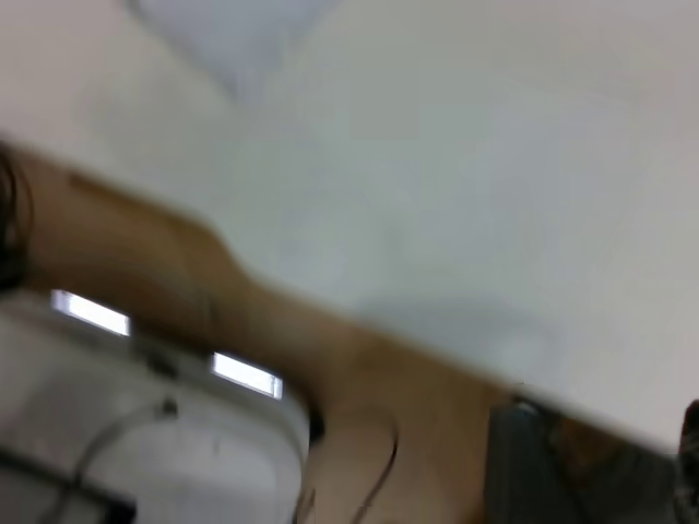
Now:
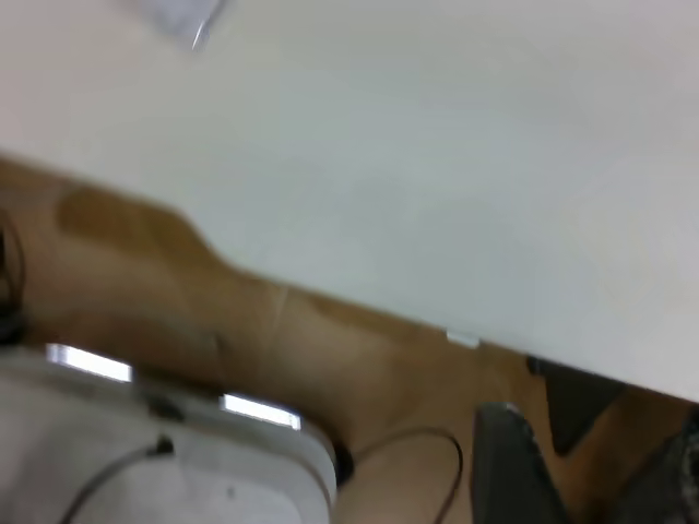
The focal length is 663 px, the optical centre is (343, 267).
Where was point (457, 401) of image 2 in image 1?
[427, 381]
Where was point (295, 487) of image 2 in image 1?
[273, 449]
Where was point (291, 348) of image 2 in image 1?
[278, 316]
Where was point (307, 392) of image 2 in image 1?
[289, 358]
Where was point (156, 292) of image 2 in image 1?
[156, 250]
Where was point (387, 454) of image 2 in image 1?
[357, 423]
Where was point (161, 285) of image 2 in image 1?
[161, 244]
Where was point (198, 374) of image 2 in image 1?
[189, 332]
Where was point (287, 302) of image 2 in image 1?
hidden
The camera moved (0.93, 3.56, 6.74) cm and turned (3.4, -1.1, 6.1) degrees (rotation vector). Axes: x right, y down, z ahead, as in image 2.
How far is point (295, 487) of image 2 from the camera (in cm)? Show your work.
In image 1: (273, 449)
Lens distortion: small
With the camera's turn undone = (273, 449) rotated by (-3.4, 1.1, -6.1) degrees = (307, 498)
Disparity in x = 307 − 295 = 12 px
Pixels from centre = 307 − 343 = -36 px
Depth = (focal length × move right − pixels from centre × move ahead) / disparity = (663 × 0.93 − (-36) × 6.74) / 12 = (616.59 − (-242.64)) / 12 = 859.23 / 12 = 71.6 cm
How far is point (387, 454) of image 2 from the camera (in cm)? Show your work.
In image 1: (357, 423)
Lens distortion: small
With the camera's turn undone = (357, 423) rotated by (-3.4, 1.1, -6.1) degrees = (389, 462)
Disparity in y = 462 − 454 = 8 px, too small to triangulate
Depth by eye ≈ 119.1 cm
